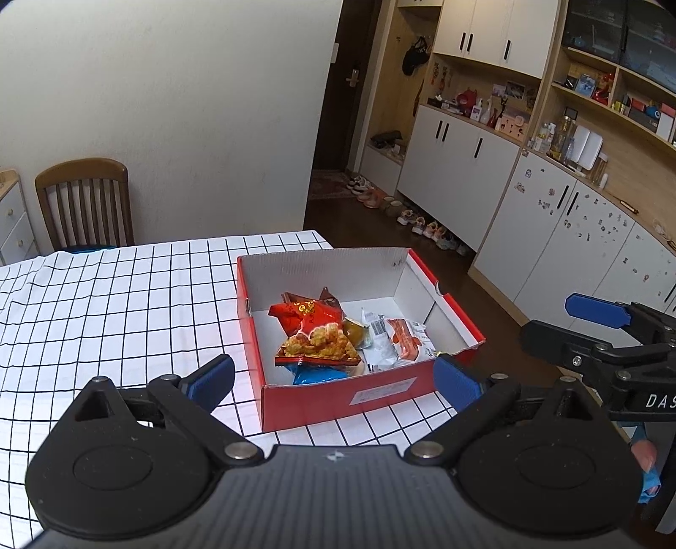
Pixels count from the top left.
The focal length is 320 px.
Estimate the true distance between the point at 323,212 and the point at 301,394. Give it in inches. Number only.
89.8

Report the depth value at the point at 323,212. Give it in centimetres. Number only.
247.5

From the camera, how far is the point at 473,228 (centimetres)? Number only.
199.5

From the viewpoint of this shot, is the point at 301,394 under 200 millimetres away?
No

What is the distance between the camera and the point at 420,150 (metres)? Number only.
2.285

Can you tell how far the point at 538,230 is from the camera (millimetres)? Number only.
1544

